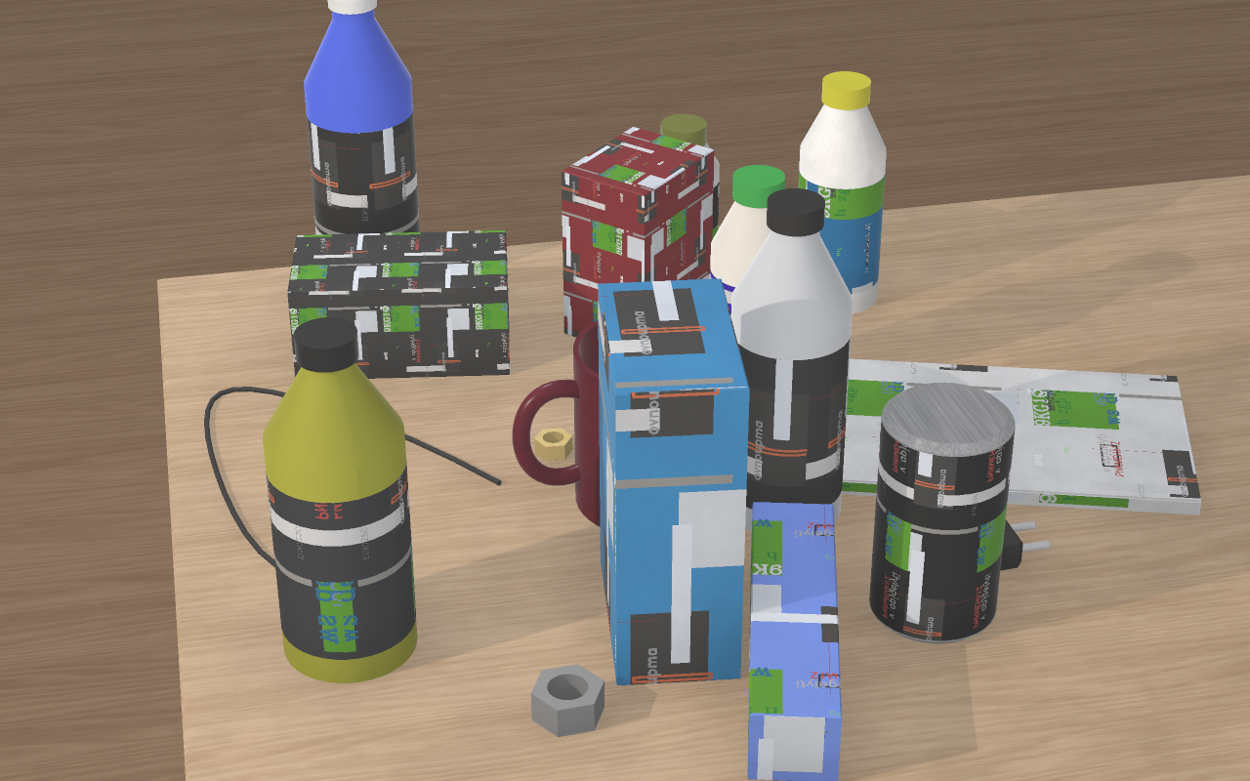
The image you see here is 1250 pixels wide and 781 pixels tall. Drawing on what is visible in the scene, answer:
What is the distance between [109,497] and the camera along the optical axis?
9.209 feet

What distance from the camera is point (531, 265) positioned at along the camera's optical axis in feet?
4.974

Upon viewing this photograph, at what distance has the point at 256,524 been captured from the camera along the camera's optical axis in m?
1.255

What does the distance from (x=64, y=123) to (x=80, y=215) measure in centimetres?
35.1

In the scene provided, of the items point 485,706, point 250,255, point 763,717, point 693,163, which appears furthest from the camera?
point 250,255

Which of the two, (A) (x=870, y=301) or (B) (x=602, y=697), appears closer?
(B) (x=602, y=697)

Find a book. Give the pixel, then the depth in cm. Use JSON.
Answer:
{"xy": [1057, 433], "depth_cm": 131.7}

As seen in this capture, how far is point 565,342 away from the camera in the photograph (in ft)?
4.684

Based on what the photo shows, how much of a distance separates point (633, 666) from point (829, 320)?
0.684 feet

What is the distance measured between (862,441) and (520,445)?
0.689ft

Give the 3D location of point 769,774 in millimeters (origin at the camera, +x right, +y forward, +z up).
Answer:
(68, 1070, -182)

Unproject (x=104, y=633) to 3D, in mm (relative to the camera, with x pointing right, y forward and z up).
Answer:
(-591, 2571, -276)

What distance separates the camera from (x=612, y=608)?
1.136m

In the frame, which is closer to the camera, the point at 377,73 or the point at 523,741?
the point at 523,741

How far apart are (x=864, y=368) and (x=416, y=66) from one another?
268.5 cm

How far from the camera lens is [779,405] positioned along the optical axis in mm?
1199

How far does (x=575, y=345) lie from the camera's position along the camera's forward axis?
4.045 feet

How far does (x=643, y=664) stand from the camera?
1.127 m
